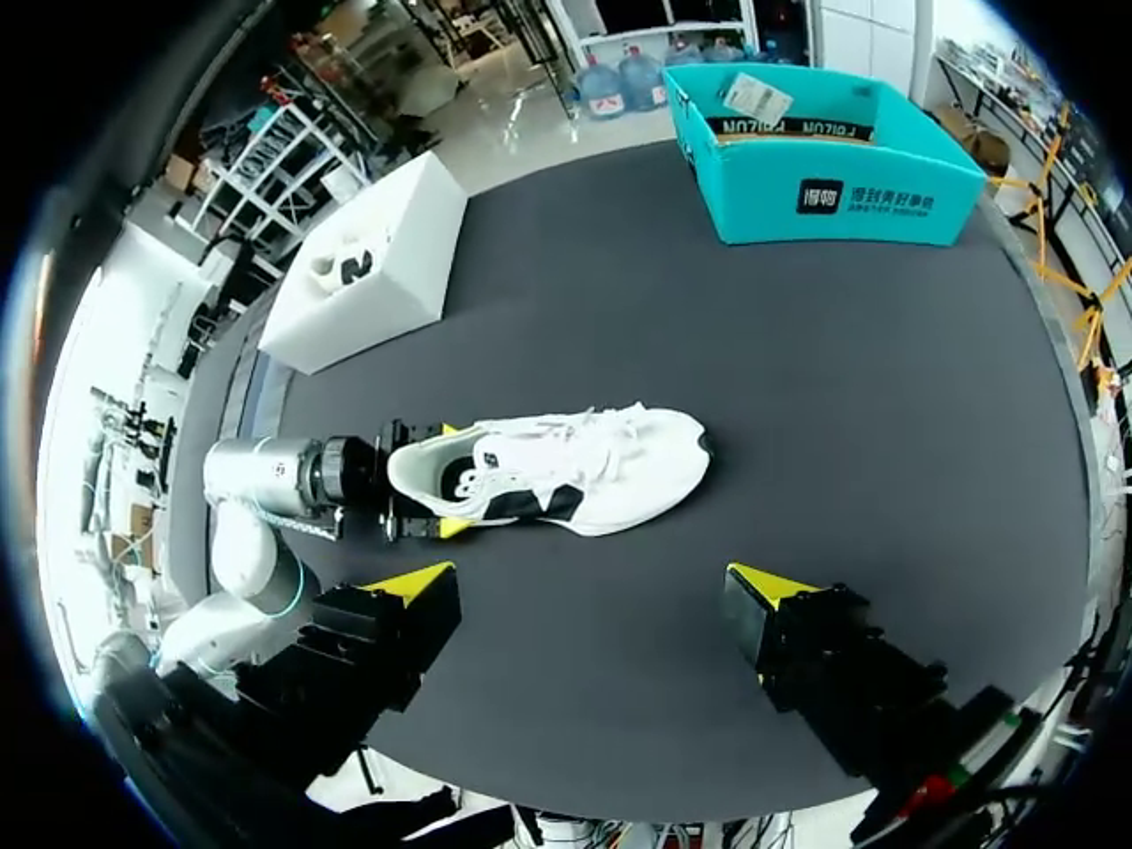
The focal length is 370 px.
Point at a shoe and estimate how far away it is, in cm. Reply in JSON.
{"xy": [558, 474], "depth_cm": 29.9}
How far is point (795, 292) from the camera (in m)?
0.363
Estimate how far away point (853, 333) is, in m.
0.331
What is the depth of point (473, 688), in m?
0.344
